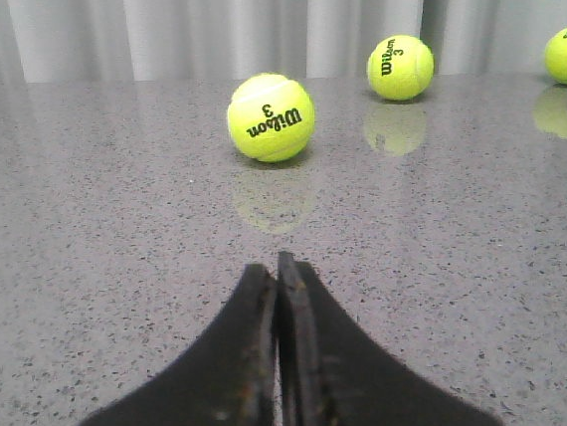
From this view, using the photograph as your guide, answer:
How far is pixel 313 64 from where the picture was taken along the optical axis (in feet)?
2.06

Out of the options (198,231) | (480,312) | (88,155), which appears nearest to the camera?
(480,312)

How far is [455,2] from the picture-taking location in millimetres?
586

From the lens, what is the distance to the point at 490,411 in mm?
180

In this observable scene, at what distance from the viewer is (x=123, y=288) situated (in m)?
0.24

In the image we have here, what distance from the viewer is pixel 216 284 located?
0.802 feet

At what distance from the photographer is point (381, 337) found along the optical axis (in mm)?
211

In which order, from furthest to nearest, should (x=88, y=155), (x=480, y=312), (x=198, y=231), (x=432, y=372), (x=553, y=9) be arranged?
(x=553, y=9)
(x=88, y=155)
(x=198, y=231)
(x=480, y=312)
(x=432, y=372)

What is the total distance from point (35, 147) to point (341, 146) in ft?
0.86

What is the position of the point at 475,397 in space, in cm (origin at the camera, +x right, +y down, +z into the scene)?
(7.0, 6.7, 18.5)

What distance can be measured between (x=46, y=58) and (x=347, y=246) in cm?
51.5

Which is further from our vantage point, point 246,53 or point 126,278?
point 246,53

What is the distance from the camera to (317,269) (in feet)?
0.83

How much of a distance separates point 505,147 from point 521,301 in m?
0.20

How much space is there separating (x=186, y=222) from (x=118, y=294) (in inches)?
2.80

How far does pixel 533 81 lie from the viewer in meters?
0.59

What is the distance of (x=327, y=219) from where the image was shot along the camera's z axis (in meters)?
0.30

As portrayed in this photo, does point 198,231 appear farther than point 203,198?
No

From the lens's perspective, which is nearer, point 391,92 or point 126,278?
point 126,278

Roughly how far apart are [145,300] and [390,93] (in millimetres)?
355

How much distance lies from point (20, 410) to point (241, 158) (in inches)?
9.55

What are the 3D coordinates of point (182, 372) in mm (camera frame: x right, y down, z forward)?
(-14, 23, 71)

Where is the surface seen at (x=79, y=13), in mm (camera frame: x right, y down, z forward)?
(-249, -243, 586)
